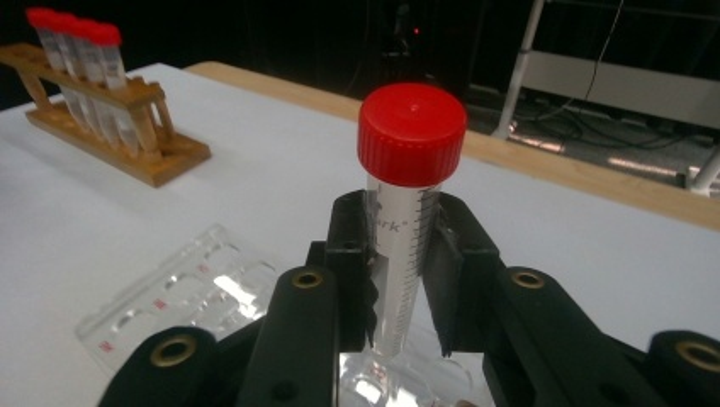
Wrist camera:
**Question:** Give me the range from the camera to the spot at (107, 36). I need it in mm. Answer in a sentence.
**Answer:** The z-distance from the camera to the spot at (107, 36) is 288 millimetres.

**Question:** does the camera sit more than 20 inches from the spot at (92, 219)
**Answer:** No.

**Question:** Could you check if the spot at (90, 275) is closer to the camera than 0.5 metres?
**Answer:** Yes.

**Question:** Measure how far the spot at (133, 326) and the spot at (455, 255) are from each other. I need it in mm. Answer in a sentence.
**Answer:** The segment joining the spot at (133, 326) and the spot at (455, 255) has a length of 144 millimetres.

